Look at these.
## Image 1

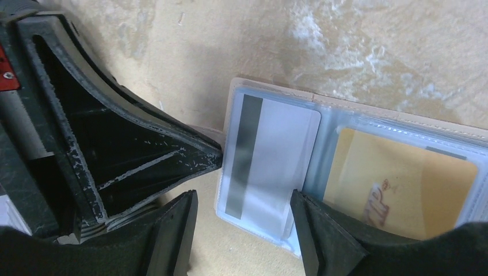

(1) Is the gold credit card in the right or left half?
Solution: right
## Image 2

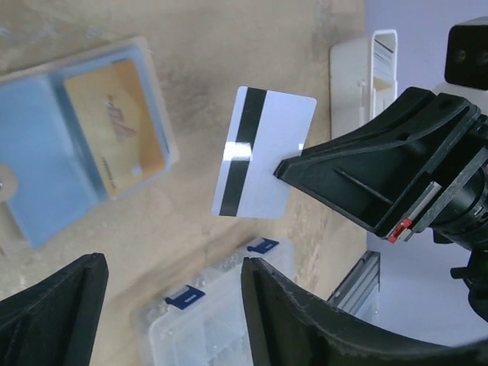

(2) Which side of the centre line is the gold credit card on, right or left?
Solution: left
